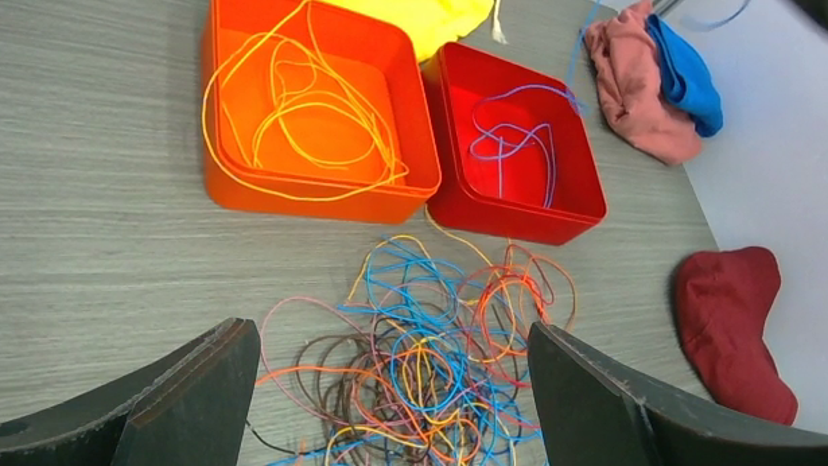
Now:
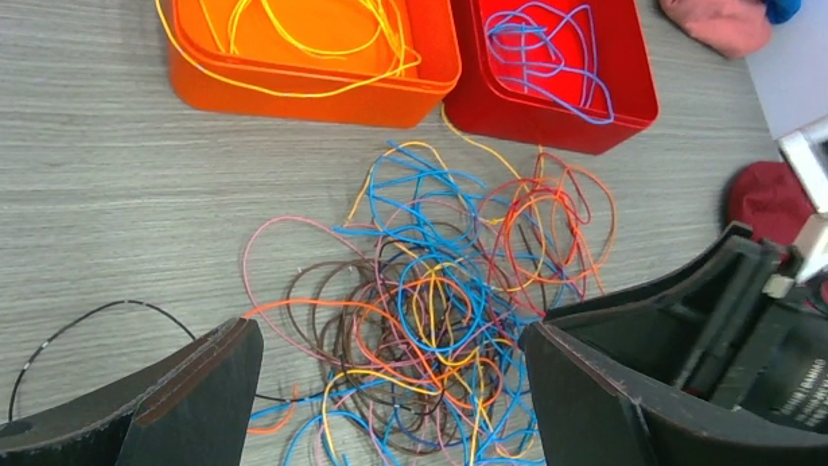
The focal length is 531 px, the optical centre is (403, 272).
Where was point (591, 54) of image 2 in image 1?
[552, 163]
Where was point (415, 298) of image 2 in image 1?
[404, 367]
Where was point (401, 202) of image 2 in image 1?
[392, 285]
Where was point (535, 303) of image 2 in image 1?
[507, 373]
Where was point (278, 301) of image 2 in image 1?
[288, 367]
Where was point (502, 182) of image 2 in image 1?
[477, 269]
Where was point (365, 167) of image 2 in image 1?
[362, 256]
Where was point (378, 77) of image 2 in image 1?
[374, 185]
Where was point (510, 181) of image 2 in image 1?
[484, 268]
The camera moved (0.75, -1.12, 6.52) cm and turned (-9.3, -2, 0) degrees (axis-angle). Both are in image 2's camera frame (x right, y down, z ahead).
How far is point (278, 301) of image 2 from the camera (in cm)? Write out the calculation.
Match in image 1: (288, 367)
Lens distortion: small
Without the rotation = (288, 367) rotated by (9.3, 2, 0) degrees = (309, 279)
Parallax in x = 309 − 278 = 31 px
Pixels from centre = 309 − 403 = -94 px
Depth = (focal length × move right − pixels from centre × move ahead) / parallax = (531 × 0.75 − (-94) × 6.52) / 31 = (398.25 − (-612.88)) / 31 = 1011.13 / 31 = 32.6 cm
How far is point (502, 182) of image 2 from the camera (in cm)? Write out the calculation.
Match in image 1: (477, 269)
Lens distortion: small
Without the rotation = (477, 269) rotated by (9.3, 2, 0) degrees = (497, 182)
Parallax in x = 497 − 502 = -5 px, too small to triangulate
Depth ≈ 43.1 cm
